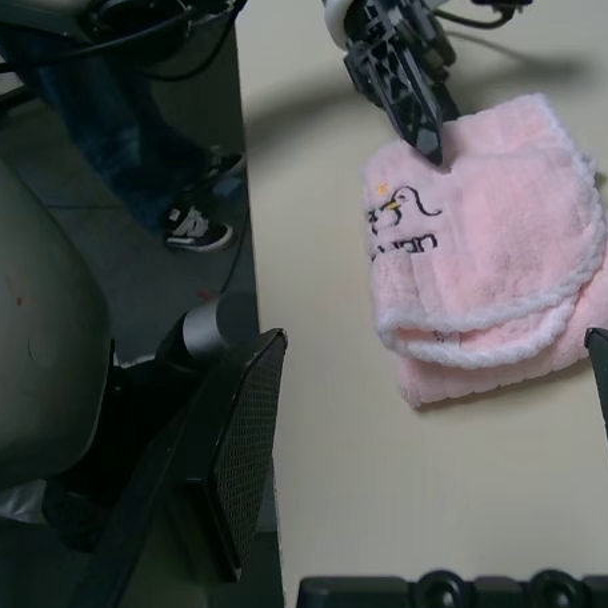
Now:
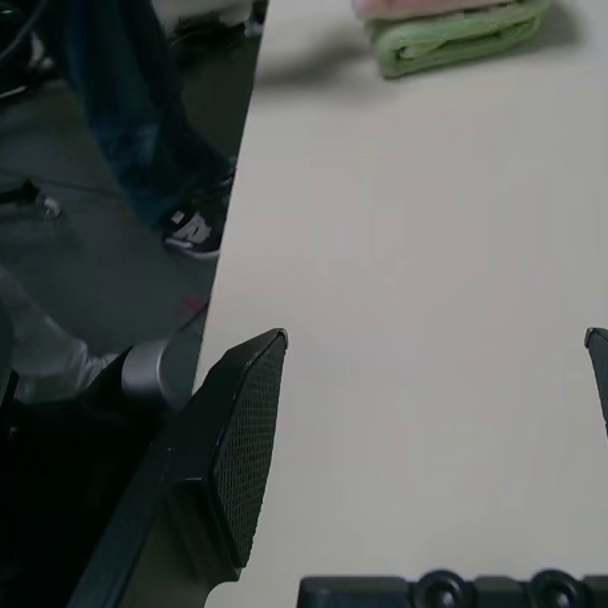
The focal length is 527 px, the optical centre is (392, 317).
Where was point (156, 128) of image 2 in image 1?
[137, 130]
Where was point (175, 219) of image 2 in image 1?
[172, 217]
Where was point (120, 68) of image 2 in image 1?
[91, 76]
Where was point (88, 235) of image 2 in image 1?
[91, 251]
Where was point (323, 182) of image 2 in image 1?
[332, 127]
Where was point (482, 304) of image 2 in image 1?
hidden
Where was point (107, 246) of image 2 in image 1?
[112, 257]
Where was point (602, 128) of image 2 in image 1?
[578, 24]
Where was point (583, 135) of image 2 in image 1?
[562, 34]
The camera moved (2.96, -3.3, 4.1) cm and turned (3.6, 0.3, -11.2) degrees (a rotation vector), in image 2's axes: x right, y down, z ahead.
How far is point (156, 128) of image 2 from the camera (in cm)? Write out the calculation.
Same point in image 1: (137, 130)
Lens distortion: small
Corrected for the turn = (137, 130) rotated by (-3.6, -0.3, 11.2) degrees = (177, 121)
Disparity in x = 177 - 156 = 21 px
Pixels from centre = 177 - 392 = -215 px
Depth = (focal length * move right - pixels from centre * move ahead) / disparity = (527 * 2.96 - (-215) * 4.1) / 21 = (1559.92 - (-881.5)) / 21 = 2441.42 / 21 = 116.3 cm
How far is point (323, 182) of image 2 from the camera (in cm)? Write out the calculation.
Same point in image 1: (332, 127)
Lens distortion: small
Corrected for the turn = (332, 127) rotated by (-3.6, -0.3, 11.2) degrees = (365, 155)
Disparity in x = 365 - 323 = 42 px
Pixels from centre = 365 - 392 = -27 px
Depth = (focal length * move right - pixels from centre * move ahead) / disparity = (527 * 2.96 - (-27) * 4.1) / 42 = (1559.92 - (-110.7)) / 42 = 1670.62 / 42 = 39.8 cm
